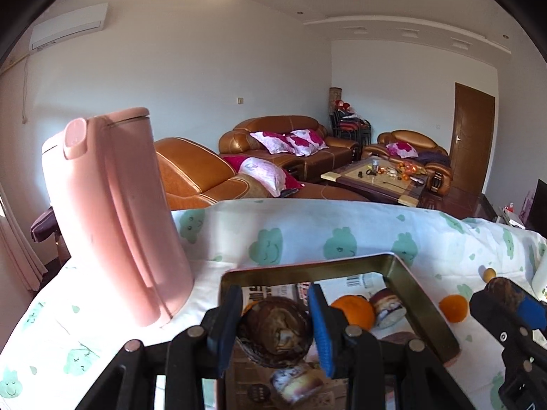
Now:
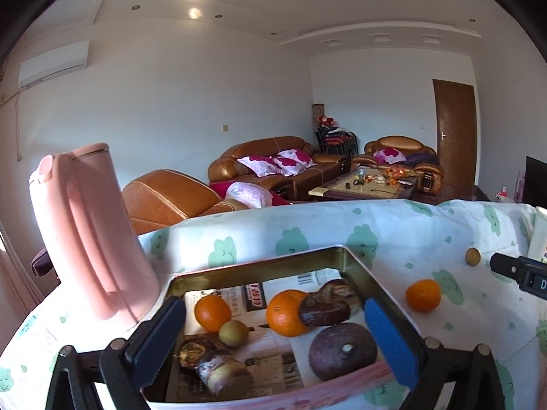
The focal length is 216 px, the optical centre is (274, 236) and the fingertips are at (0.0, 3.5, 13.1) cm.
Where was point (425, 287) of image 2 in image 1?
[457, 301]
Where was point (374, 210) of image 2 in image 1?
[416, 219]
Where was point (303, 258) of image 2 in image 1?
[356, 262]
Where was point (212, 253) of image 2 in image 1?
[255, 242]
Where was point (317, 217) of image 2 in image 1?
[365, 219]
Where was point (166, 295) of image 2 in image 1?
[220, 287]
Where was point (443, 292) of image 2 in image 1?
[468, 307]
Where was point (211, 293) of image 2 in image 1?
[261, 290]
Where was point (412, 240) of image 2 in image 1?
[445, 253]
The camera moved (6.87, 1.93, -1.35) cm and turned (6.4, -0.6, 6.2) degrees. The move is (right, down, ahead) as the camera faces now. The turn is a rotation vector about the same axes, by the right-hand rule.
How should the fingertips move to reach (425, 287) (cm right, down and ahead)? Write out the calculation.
Match in image 1: (457, 301)
Lens distortion: too large to triangulate
Depth by eye ≈ 17.8 cm
Right of the camera ≈ 15.7 cm
Down from the camera ≈ 5.3 cm
From the fingertips = (right, down, depth) - fingertips = (15.7, 5.3, 17.8) - (0.0, 3.5, 13.1) = (15.7, 1.8, 4.7) cm
Would the fingertips close on that exact spot? no
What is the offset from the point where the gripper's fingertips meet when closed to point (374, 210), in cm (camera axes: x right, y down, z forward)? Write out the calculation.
Match in image 1: (416, 219)
Lens distortion: too large to triangulate
Depth by eye ≈ 28.7 cm
Right of the camera ≈ 14.5 cm
Down from the camera ≈ -3.7 cm
From the fingertips = (right, down, depth) - fingertips = (14.5, -3.7, 28.7) - (0.0, 3.5, 13.1) = (14.5, -7.2, 15.6) cm
Would the fingertips close on that exact spot? no
